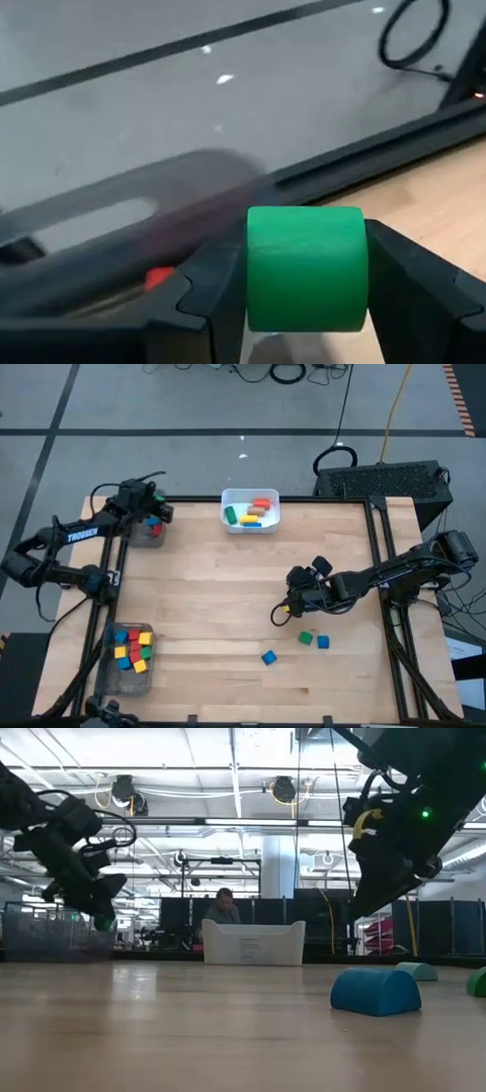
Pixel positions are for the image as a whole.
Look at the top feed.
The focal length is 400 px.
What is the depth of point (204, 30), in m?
1.556
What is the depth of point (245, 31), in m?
1.552
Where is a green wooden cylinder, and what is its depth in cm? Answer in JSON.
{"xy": [306, 268], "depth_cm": 9.5}
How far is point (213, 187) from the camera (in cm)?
14.4
